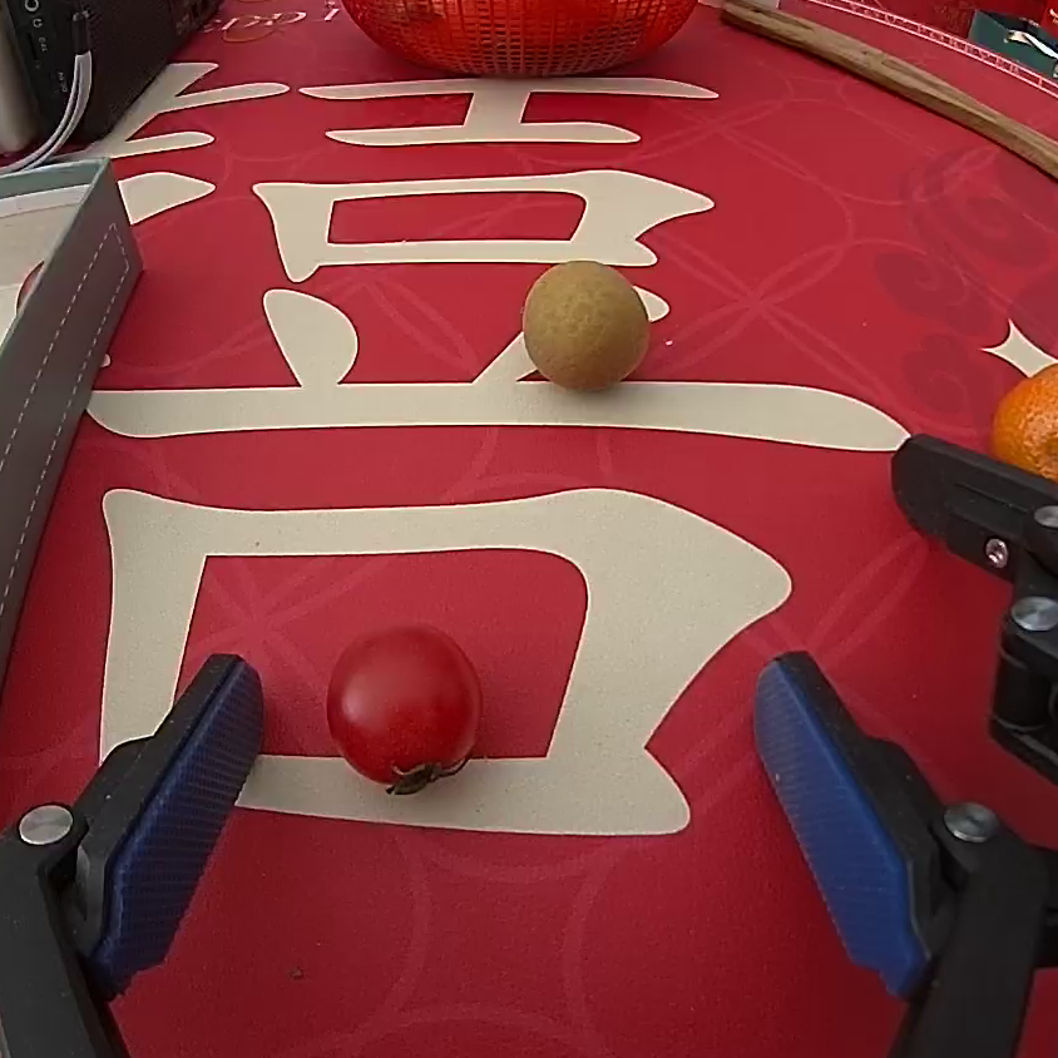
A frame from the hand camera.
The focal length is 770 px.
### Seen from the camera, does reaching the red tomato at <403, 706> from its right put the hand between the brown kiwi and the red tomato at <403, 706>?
Yes

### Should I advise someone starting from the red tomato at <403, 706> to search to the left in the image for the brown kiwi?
No

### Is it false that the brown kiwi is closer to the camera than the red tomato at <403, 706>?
Yes

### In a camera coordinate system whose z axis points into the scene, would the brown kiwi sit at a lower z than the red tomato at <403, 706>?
No

